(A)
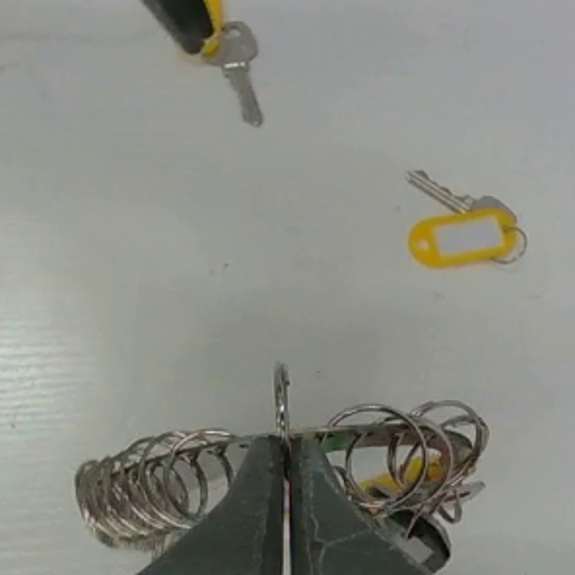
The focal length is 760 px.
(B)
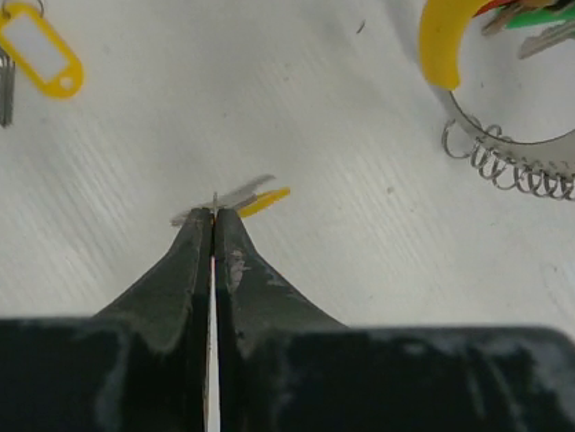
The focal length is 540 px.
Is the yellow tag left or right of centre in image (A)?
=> right
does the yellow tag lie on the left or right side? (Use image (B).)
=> left
